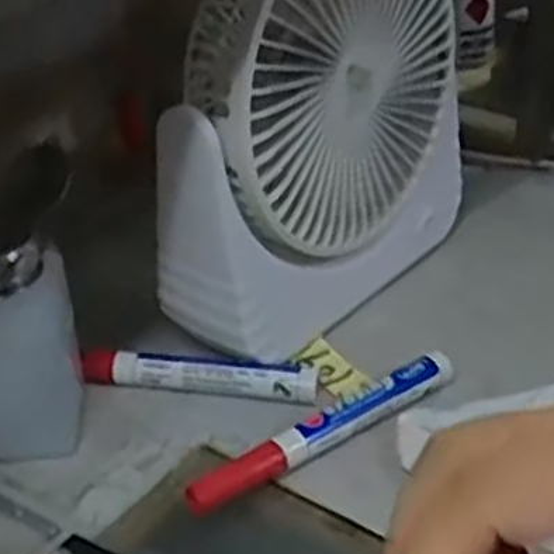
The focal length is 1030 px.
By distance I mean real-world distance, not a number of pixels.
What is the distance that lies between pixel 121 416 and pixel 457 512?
271mm

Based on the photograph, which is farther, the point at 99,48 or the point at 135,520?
the point at 99,48

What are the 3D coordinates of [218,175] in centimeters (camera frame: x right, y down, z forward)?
(-2.5, -4.4, 44.4)

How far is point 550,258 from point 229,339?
212 mm

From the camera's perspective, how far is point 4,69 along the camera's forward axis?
69.0 cm

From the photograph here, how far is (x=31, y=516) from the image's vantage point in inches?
16.03

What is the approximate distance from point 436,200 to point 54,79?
0.963 ft

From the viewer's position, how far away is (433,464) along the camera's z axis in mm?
252

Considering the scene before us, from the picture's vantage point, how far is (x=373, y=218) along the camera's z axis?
1.726ft

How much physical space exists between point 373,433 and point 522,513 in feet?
0.731

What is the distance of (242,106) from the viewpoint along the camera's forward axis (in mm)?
431

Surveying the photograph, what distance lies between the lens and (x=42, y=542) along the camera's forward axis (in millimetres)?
396

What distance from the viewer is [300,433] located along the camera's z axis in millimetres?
444

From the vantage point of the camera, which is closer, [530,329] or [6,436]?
[6,436]

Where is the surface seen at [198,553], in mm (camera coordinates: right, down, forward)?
(-31, 108, 405)

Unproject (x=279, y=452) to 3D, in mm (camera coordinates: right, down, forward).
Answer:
(1, 74, 435)

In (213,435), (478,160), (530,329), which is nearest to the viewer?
(213,435)

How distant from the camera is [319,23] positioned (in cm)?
45.5

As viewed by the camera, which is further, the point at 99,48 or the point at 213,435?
the point at 99,48

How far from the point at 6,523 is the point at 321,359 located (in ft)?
0.582

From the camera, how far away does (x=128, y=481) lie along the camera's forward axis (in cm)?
44.6

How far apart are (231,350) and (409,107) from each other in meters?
0.158

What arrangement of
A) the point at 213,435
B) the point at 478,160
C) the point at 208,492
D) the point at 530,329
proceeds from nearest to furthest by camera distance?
the point at 208,492 < the point at 213,435 < the point at 530,329 < the point at 478,160
